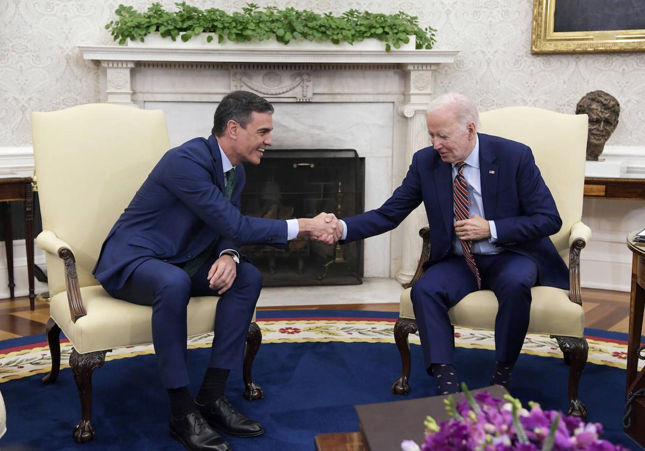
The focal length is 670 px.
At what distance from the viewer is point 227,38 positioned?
4.21m

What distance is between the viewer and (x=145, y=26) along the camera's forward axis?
163 inches

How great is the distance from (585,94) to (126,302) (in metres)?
3.48

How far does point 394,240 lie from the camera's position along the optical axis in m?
4.77

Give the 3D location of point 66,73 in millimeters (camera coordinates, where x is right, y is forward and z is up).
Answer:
(-1651, 4359, 985)

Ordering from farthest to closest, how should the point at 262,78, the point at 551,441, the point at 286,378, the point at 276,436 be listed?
the point at 262,78 → the point at 286,378 → the point at 276,436 → the point at 551,441

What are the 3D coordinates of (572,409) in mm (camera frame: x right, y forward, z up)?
(940, 2541, -695)

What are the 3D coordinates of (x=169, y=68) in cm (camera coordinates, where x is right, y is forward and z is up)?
(-98, 433, 101)

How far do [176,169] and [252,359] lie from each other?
0.83 meters

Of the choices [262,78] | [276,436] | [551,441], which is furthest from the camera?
[262,78]

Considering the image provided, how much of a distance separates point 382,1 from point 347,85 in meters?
0.67

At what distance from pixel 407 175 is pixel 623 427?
1.27 metres

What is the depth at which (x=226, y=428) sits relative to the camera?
2398mm

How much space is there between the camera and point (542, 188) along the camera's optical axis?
8.72ft

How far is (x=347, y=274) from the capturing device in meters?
4.74

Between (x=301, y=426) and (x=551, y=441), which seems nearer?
(x=551, y=441)

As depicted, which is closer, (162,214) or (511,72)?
(162,214)

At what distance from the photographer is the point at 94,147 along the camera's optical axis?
8.97 feet

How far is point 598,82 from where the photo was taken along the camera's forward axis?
4.61m

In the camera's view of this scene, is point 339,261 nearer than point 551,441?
No

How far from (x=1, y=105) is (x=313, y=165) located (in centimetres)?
201

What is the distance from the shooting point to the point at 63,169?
267 centimetres

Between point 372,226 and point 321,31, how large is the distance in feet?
5.93
